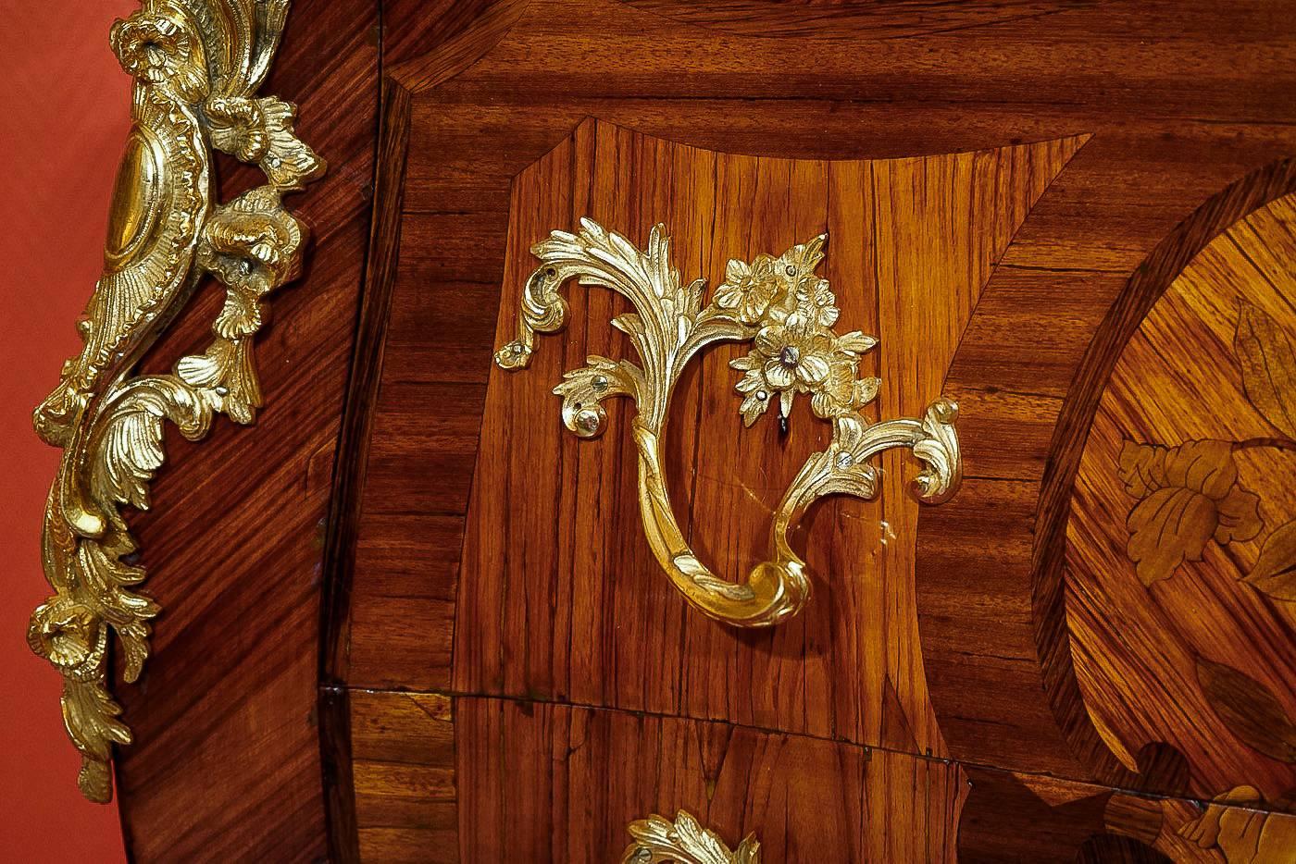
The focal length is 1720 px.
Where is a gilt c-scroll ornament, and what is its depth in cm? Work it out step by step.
Pixel: (767, 378)
Edge pixels: (542, 242), (939, 503)
Apparent span = √((939 − 542)² + (503 − 242)²) = 475 px
True span ≈ 15.0 cm
Depth = focal length × true span ÷ apparent span = 1720 × 15.0 ÷ 475 = 54.3 cm
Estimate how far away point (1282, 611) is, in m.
0.498
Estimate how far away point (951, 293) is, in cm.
52.8
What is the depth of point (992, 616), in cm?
53.3
